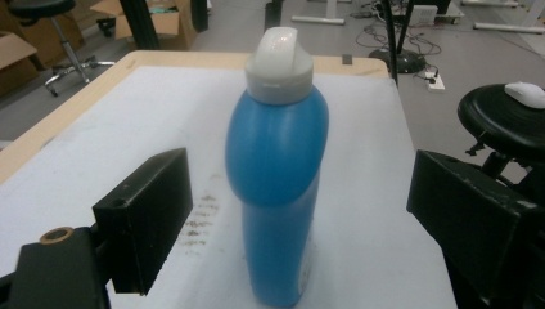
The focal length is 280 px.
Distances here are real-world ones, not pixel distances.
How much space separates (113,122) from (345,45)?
2029mm

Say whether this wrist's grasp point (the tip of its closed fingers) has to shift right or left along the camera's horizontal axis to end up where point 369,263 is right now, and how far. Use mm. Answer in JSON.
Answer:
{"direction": "right", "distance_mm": 78}

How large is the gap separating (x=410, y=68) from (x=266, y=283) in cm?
192.0

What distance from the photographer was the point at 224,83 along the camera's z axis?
19.98 inches

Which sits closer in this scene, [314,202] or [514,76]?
[314,202]

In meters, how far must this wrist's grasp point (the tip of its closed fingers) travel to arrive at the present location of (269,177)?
0.019

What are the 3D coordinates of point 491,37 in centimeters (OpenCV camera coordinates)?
(166.0, -88.6, 209.9)

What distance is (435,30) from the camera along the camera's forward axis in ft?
7.409

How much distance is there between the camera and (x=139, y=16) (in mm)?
1414

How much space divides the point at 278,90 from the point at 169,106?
0.378 m

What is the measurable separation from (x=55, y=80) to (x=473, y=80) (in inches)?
112.21

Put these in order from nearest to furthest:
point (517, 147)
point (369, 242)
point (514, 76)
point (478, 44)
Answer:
point (369, 242) → point (517, 147) → point (514, 76) → point (478, 44)

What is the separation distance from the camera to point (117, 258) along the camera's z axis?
0.226 feet

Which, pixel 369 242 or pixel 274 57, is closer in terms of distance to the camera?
pixel 274 57

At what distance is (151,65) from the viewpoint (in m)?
0.611

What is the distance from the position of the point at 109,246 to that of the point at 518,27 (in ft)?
9.695

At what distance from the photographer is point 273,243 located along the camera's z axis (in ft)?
0.517

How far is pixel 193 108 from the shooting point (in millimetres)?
450

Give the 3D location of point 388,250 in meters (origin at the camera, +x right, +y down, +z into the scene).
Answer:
(0.109, 0.090, 0.261)

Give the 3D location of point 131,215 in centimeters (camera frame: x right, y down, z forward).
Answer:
(-3.4, 1.5, 6.7)

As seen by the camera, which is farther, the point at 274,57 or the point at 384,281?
the point at 384,281

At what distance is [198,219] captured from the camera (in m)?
0.295

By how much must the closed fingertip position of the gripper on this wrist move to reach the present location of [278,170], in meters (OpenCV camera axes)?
(-0.007, 0.000, 0.014)

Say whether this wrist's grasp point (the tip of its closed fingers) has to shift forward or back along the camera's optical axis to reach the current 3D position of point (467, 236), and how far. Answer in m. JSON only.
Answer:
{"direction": "back", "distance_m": 0.040}

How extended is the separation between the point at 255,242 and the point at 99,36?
3.450 metres

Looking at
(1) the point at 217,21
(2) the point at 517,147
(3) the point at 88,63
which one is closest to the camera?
(2) the point at 517,147

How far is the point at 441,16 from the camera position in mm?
2323
